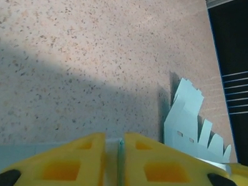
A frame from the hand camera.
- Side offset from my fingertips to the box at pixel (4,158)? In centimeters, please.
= left by 6.9
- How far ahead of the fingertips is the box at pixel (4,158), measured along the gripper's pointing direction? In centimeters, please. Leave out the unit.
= 3.9
